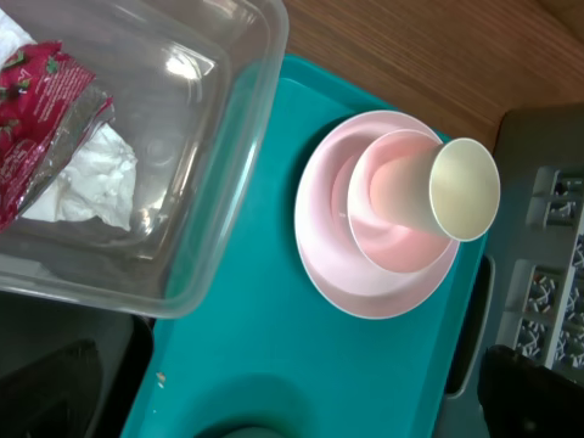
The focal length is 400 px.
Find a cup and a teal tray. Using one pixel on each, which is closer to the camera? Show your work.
Cup: pixel (434, 186), depth ≈ 28.7 cm
Teal tray: pixel (284, 365), depth ≈ 34.8 cm
Depths: 28.7 < 34.8
Closer: cup
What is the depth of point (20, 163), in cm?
19.3
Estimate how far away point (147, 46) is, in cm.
28.2
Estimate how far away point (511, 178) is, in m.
0.42
